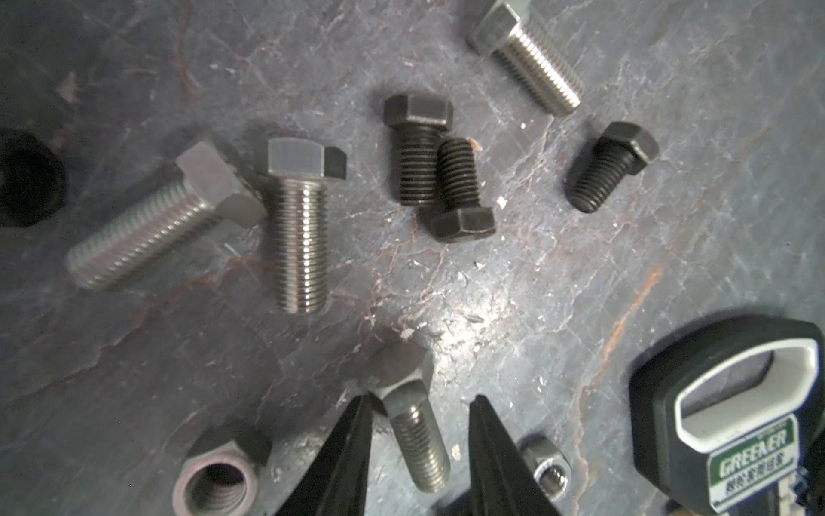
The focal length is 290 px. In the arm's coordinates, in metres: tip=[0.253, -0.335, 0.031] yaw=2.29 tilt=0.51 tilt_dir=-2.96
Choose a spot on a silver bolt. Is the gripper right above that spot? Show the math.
Silver bolt: pixel (417, 442)
Going straight down, the gripper lands at: (412, 410)
Error right in the picture ≈ 0.003 m
Error up in the picture ≈ -0.012 m
Picture right, in the arm's axes = (cos(yaw), sin(yaw)) = (cos(2.29), sin(2.29)) = (-0.659, 0.752)
Picture up, in the arm's axes = (-sin(yaw), cos(yaw)) = (-0.752, -0.659)
Move = error right × picture right + error up × picture up = 0.003 × (-0.659, 0.752) + (-0.012) × (-0.752, -0.659) = (0.007, 0.010) m
Goal = tip + move = (0.253, -0.335) + (0.007, 0.010) = (0.260, -0.325) m
Length of the move = √(0.007² + 0.010²) = 0.012 m
Lined up (within 0.02 m)? 0.012 < 0.02, so yes
